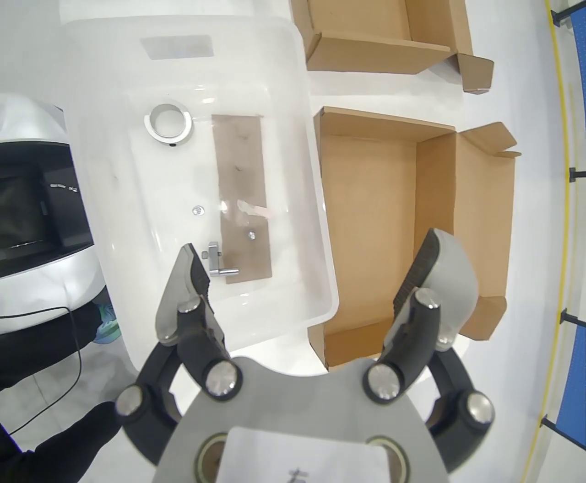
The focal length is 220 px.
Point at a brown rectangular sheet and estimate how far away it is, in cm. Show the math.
Position in the image: (243, 182)
Opposite edges: (237, 116), (247, 281)
Size in the image = √((247 − 237)² + (281 − 116)²) = 165 px
Actual size ≈ 21.4 cm
Depth = focal length × actual size ÷ size in the image = 220 × 21.4 ÷ 165 = 28.5 cm
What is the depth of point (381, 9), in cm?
32.0
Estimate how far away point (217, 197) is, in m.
0.272
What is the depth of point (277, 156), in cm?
29.1
